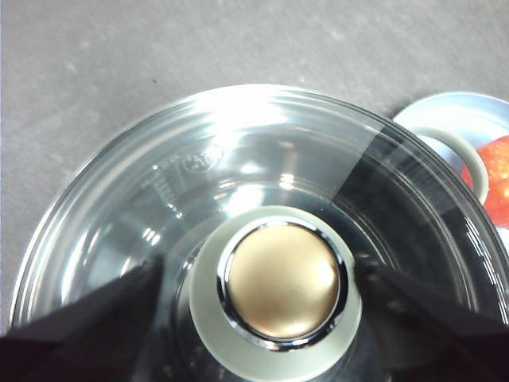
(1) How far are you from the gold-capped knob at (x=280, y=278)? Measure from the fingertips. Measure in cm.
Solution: 0.9 cm
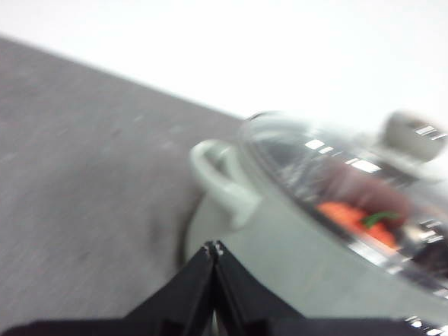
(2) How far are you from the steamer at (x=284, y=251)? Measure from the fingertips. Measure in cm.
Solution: 8.9 cm
